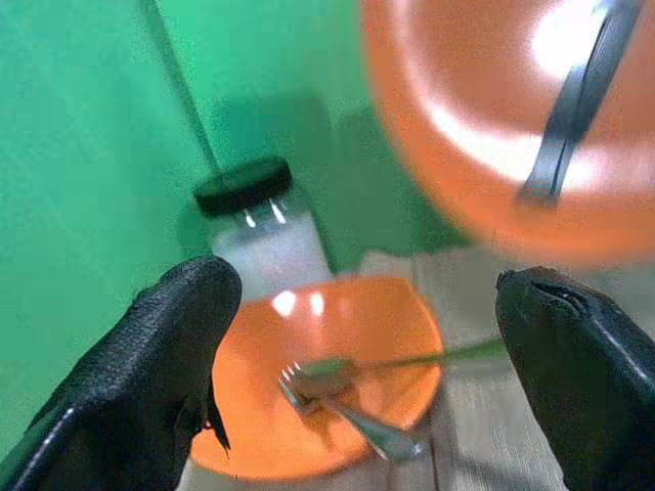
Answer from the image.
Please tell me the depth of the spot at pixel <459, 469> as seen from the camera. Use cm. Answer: 24.6 cm
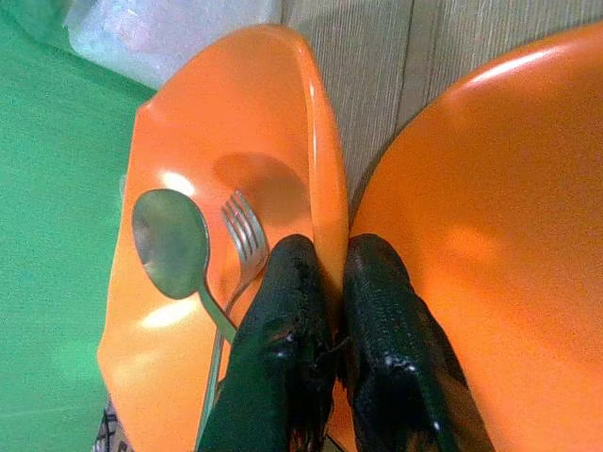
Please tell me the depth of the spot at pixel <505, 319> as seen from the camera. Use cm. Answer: 11.9 cm
